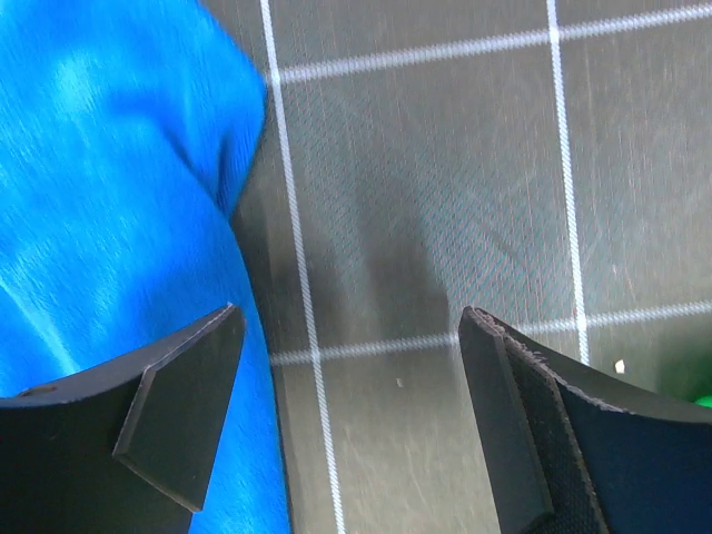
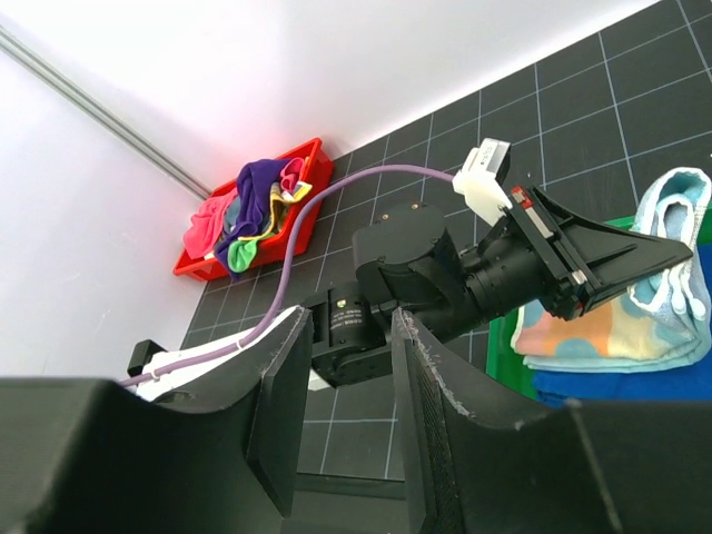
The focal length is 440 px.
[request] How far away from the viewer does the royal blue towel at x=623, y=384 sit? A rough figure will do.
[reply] 40 cm
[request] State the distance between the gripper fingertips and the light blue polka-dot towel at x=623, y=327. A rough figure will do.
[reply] 36 cm
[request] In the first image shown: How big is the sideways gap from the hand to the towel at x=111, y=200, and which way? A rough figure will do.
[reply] left: 9 cm
